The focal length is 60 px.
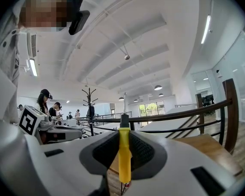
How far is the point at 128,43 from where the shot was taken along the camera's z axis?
2199 millimetres

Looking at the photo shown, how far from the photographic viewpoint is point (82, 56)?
8.977 ft

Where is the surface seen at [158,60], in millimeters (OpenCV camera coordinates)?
(2290, -2425, 3510)

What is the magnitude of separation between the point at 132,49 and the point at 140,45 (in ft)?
1.322

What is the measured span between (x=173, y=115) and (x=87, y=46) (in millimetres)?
3679

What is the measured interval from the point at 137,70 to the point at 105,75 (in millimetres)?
2474

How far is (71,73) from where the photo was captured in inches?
144.51

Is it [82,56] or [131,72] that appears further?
[131,72]

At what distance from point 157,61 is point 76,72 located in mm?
5385

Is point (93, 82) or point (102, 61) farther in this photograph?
point (93, 82)

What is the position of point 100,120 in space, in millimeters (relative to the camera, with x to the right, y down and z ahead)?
(-553, 569, 1550)

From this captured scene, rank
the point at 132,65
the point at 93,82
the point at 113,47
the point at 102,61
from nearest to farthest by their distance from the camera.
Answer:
the point at 113,47 → the point at 102,61 → the point at 132,65 → the point at 93,82

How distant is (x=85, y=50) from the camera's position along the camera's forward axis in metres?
2.421

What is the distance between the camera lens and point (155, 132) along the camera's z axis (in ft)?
2.962

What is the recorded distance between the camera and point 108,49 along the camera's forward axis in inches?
104.79

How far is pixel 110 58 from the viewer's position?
3273 mm

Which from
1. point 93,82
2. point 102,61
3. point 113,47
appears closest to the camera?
point 113,47

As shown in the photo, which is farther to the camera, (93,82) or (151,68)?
(93,82)

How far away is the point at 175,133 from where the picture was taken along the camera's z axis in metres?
1.810

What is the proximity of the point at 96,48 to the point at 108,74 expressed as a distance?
2.376 meters

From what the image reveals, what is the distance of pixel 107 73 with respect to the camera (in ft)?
15.368

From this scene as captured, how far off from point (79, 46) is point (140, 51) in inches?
110.25

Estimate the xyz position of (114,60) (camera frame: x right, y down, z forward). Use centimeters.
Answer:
(-44.3, -218.6, 349.4)
